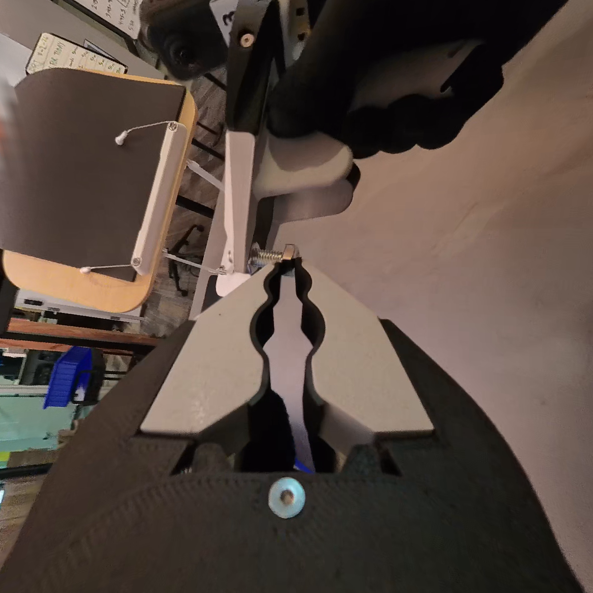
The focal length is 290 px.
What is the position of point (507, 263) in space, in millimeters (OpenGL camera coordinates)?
(155, 25, -220)

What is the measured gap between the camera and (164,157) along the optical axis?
1.262 feet

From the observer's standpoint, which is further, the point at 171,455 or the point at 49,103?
the point at 49,103

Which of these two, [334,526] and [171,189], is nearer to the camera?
[334,526]

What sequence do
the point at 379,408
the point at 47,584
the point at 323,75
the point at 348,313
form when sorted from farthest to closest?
the point at 323,75, the point at 348,313, the point at 379,408, the point at 47,584

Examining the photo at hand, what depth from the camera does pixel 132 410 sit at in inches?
2.62

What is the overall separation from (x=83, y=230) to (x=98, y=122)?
0.526 feet

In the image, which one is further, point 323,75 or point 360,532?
point 323,75

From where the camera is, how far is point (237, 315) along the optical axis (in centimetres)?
9.6

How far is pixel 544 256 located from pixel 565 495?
0.478ft

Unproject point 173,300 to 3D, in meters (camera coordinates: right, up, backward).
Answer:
(-1.297, -0.043, -3.023)

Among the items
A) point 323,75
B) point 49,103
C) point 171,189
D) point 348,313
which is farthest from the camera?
point 49,103

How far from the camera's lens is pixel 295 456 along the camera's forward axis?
1.078 feet

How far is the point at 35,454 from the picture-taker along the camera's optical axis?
3047 millimetres

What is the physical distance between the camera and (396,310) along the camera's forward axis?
0.281 meters

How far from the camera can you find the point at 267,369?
7.7 cm

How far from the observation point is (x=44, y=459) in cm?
298.3

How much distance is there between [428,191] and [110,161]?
16.64 inches

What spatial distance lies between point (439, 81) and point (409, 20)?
3.2 cm

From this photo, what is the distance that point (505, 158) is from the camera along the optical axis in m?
0.235

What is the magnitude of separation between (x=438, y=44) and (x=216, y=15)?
0.128 metres

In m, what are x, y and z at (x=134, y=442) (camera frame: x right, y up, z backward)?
(-0.034, -0.030, -0.061)

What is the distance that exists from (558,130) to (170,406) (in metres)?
0.296
